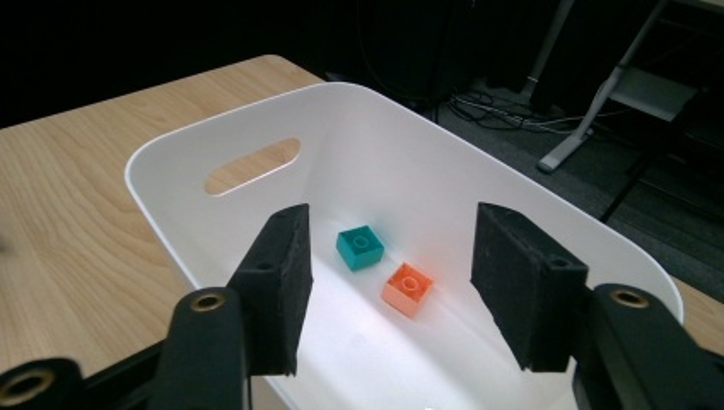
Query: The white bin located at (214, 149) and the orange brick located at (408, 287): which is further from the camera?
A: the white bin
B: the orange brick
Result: B
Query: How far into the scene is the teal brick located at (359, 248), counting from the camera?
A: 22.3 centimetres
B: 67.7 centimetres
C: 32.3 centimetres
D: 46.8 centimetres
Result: C
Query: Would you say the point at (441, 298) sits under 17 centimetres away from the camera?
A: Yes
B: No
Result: B
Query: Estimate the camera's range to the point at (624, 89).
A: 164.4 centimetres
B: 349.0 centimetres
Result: A
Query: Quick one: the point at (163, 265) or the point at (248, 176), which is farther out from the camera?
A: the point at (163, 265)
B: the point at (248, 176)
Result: B
